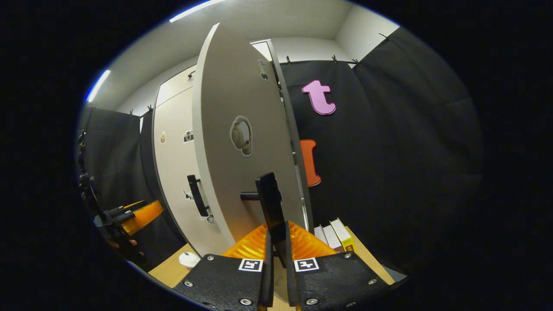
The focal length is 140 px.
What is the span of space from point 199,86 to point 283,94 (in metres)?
0.230

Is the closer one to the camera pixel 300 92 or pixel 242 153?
pixel 242 153

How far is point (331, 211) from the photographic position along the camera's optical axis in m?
0.701

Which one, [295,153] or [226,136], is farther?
[295,153]

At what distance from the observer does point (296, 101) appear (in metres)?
0.744

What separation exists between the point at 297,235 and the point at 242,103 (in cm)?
18.7

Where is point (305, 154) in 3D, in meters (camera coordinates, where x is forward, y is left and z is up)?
(0.725, -0.150, 0.025)

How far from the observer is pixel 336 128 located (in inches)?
28.13

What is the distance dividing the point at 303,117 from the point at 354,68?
736 mm

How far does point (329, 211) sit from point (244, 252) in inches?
29.59

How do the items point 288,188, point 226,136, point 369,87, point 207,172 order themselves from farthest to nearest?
point 369,87, point 288,188, point 226,136, point 207,172

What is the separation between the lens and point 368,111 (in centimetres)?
68.5

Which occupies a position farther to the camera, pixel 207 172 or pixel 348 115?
pixel 348 115

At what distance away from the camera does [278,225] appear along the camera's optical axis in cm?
12.2

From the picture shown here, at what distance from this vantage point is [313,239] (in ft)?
0.314

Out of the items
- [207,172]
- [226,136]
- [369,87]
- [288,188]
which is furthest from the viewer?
[369,87]

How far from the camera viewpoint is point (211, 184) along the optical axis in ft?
0.370

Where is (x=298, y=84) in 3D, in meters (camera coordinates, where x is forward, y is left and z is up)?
(0.749, -0.131, 0.527)

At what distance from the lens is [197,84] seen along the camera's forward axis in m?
0.108

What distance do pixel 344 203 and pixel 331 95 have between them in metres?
0.739

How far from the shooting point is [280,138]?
0.262 m

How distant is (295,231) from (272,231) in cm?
2.2

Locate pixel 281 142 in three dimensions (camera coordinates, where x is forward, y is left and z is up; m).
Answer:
(0.264, -0.009, 0.035)
